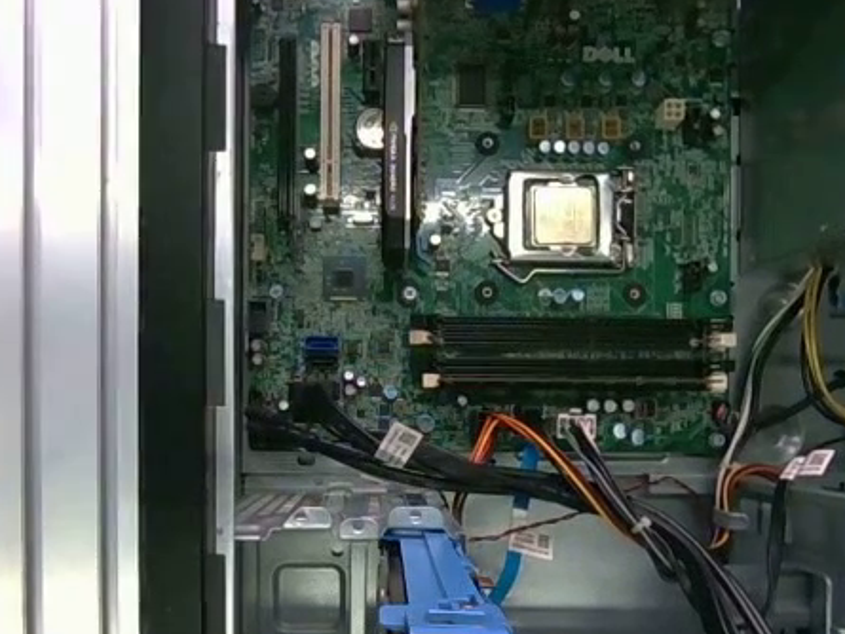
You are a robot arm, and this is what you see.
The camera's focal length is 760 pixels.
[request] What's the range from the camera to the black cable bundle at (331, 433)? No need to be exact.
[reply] Its depth is about 0.33 m.
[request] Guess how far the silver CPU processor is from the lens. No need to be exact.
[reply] Roughly 0.38 m.
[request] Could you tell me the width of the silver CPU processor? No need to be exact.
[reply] About 0.07 m.
